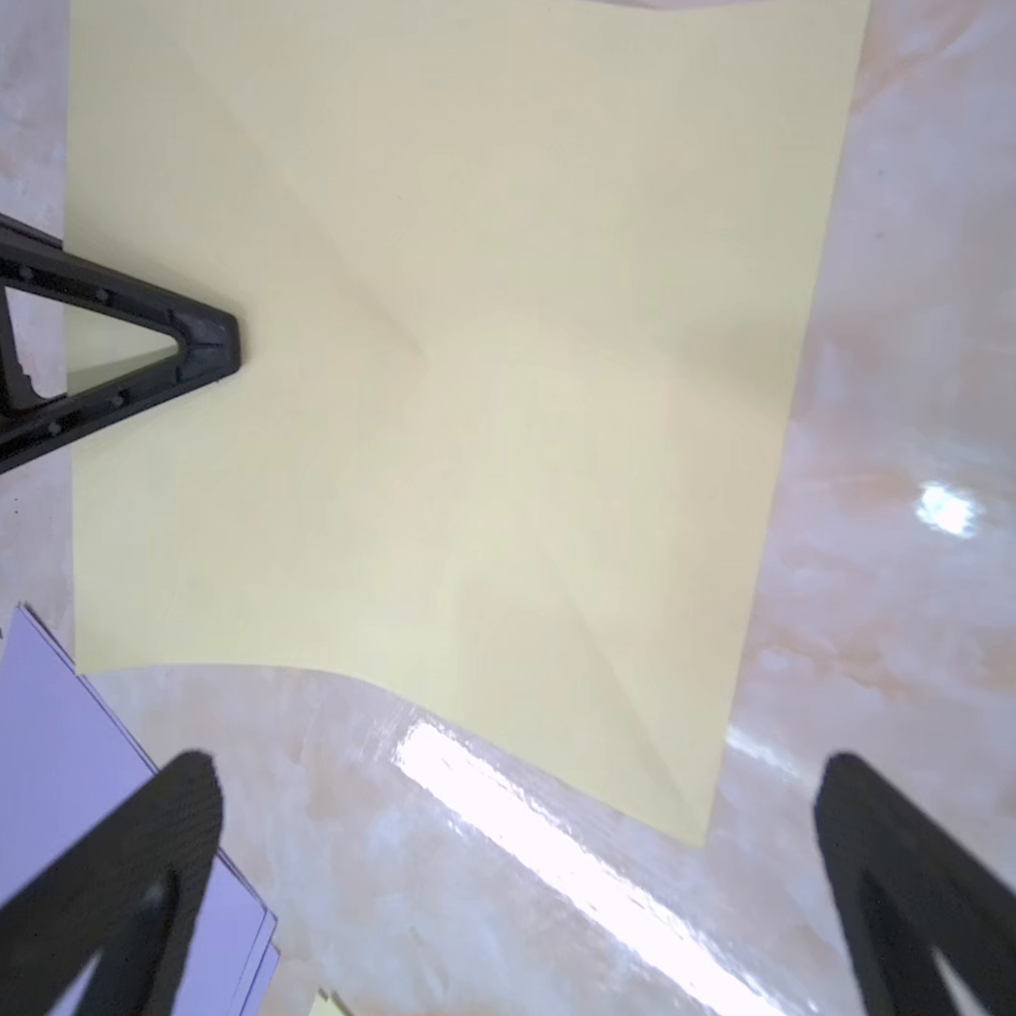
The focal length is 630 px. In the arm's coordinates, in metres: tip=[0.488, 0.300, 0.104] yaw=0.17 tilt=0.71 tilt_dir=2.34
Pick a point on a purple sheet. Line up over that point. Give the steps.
Purple sheet: at (59, 761)
Spot straight below the gripper: (650, 683)
Offset right in the image ≈ -0.277 m
Offset up in the image ≈ -0.067 m
Image right, in the arm's axes = (cos(yaw), sin(yaw)) = (cos(0.17), sin(0.17)) = (0.986, 0.169)
Image up, in the arm's axes = (-sin(yaw), cos(yaw)) = (-0.169, 0.986)
Move = offset right × image right + offset up × image up = -0.277 × (0.986, 0.169) + (-0.067) × (-0.169, 0.986) = (-0.262, -0.113) m
Goal = tip + move = (0.488, 0.300) + (-0.262, -0.113) = (0.226, 0.187) m
Distance to move = √((-0.262)² + (-0.113)²) = 0.285 m
Lined up to begin with (within 0.02 m)? 0.285 ≥ 0.02, so no
